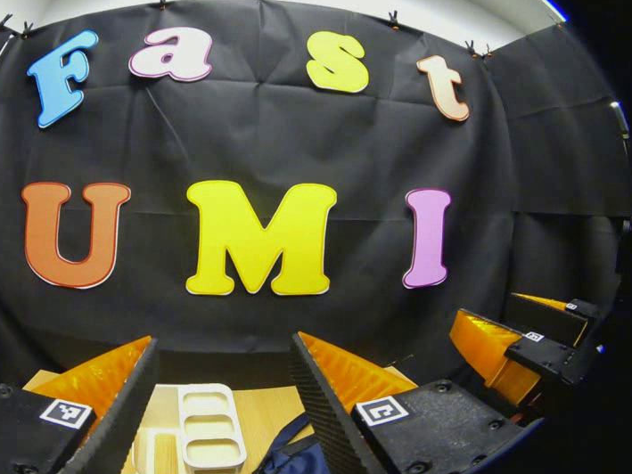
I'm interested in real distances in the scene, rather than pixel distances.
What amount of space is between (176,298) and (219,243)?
169 mm

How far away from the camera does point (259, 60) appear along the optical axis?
592 millimetres

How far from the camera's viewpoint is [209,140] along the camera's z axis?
56.2cm

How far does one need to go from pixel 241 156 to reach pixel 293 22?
0.520m

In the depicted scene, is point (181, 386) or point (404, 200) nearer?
point (181, 386)

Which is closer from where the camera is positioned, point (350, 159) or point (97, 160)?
point (97, 160)

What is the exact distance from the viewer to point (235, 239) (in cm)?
58.1

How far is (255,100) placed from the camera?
1.962 ft

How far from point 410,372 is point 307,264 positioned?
55.3 cm

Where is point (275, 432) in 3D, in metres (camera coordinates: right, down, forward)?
(-0.044, 0.514, 0.505)

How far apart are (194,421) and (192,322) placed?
0.274 m

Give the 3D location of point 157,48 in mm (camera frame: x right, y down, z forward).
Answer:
(-368, -570, 495)

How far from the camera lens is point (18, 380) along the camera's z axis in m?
0.365

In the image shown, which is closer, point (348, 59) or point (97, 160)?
point (97, 160)

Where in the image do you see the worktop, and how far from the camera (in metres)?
(266, 423), 0.534 metres

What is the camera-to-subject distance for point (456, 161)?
0.757 m

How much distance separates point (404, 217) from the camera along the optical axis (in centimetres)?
71.1

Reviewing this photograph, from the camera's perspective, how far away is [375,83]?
66.6 cm
